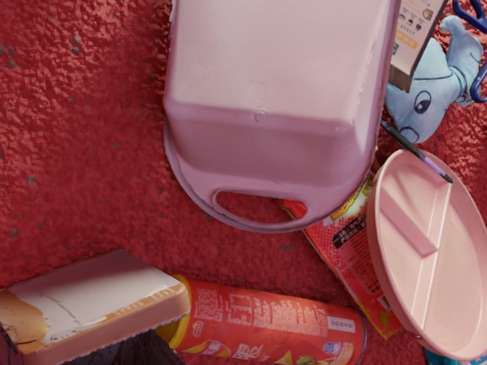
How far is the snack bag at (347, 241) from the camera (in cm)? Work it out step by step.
Endpoints: (374, 166), (398, 332)
Actual size ≈ 18.1 cm
Size in pixels = √((398 − 374)² + (332 − 166)²) = 168 px
Focal length ≈ 830 px
Depth = focal length × actual size ÷ size in pixels = 830 × 18.1 ÷ 168 = 89.4 cm
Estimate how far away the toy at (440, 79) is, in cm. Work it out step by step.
Endpoints: (476, 38), (399, 130)
Actual size ≈ 13.6 cm
Size in pixels = √((476 − 399)² + (130 − 38)²) = 120 px
Depth = focal length × actual size ÷ size in pixels = 830 × 13.6 ÷ 120 = 94.1 cm
